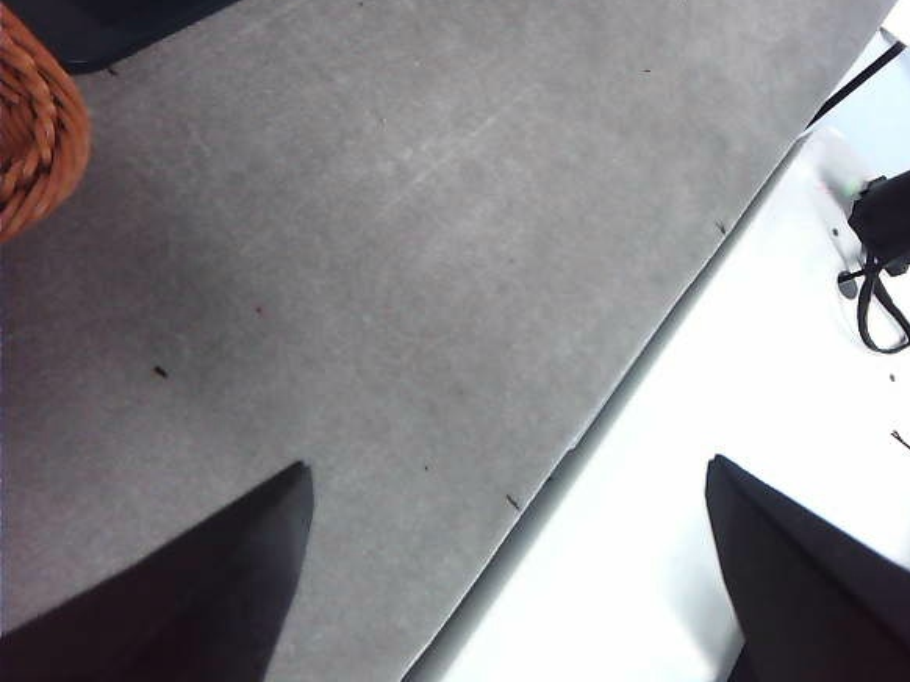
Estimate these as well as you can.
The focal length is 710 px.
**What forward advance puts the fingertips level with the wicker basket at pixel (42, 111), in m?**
Looking down the gripper's axis, the fingertips are behind the wicker basket at pixel (42, 111) by 0.114m.

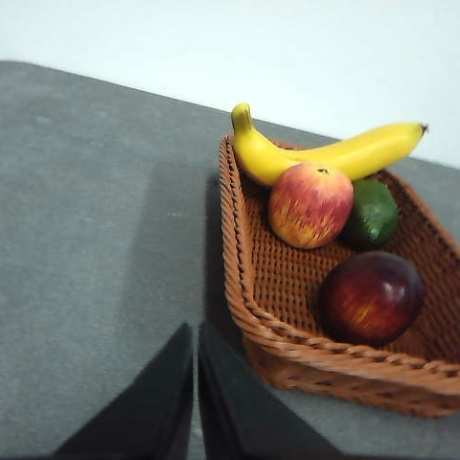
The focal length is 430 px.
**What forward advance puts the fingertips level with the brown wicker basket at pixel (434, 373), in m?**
Looking down the gripper's axis, the fingertips are behind the brown wicker basket at pixel (434, 373) by 0.077m.

